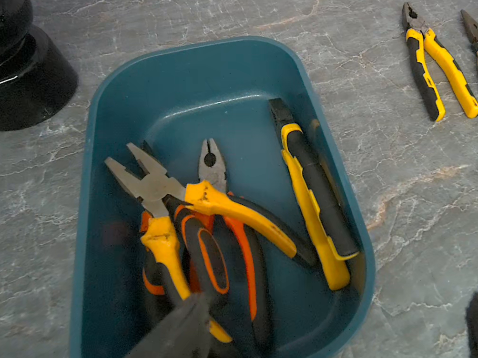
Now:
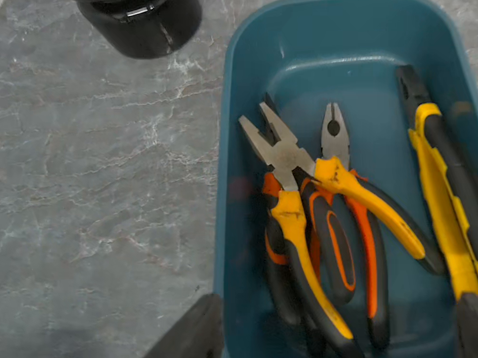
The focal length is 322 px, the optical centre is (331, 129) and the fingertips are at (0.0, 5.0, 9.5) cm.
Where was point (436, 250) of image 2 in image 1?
[309, 245]
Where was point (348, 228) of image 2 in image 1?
[224, 243]
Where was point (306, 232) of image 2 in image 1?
[179, 254]
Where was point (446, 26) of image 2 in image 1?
[292, 59]
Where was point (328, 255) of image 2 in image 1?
[200, 268]
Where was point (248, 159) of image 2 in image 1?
[121, 201]
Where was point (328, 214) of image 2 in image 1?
[199, 232]
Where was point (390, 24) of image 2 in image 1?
[252, 66]
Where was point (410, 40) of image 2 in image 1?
[272, 76]
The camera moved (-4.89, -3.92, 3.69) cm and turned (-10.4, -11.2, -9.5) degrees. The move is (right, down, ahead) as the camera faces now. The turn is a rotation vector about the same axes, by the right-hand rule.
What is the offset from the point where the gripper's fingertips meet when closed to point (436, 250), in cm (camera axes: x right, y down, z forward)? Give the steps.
Same point in image 1: (309, 245)
Lens distortion: small
Without the rotation = (309, 245) rotated by (10.4, 11.2, 9.5) degrees = (358, 183)
Shift in x = 358 - 436 = -78 px
Pixels from centre = 358 - 331 = 27 px
Depth = (focal length * move right - pixels from centre * move ahead) / shift = (322 * (-4.89) - 27 * 3.69) / (-78) = (-1574.58 - 99.63) / (-78) = -1674.21 / (-78) = 21.5 cm
Right of the camera ~ 7.0 cm
Down from the camera ~ 7.5 cm
Offset = (right, down, depth) - fingertips = (7.0, 7.5, 21.5) - (0.0, 5.0, 9.5) = (7.0, 2.5, 12.0) cm
Between the fingers? no
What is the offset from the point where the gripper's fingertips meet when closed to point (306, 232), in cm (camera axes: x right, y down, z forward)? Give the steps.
Same point in image 1: (179, 254)
Lens distortion: small
Without the rotation = (179, 254) rotated by (10.4, 11.2, 9.5) degrees = (243, 166)
Shift in y = 166 - 232 = -66 px
Pixels from centre = 166 - 129 = 37 px
Depth = (focal length * move down - pixels from centre * move ahead) / shift = (322 * (-3.92) - 37 * 3.69) / (-66) = (-1262.24 - 136.53) / (-66) = -1398.77 / (-66) = 21.2 cm
Right of the camera ~ -1.7 cm
Down from the camera ~ 6.4 cm
Offset = (right, down, depth) - fingertips = (-1.7, 6.4, 21.2) - (0.0, 5.0, 9.5) = (-1.7, 1.4, 11.7) cm
Between the fingers? no
